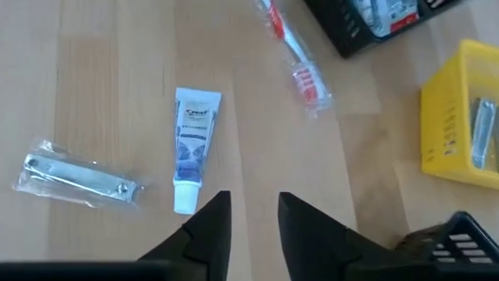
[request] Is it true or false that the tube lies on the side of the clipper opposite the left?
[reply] true
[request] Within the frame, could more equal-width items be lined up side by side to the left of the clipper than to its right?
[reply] no
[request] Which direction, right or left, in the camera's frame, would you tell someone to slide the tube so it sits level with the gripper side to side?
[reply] right
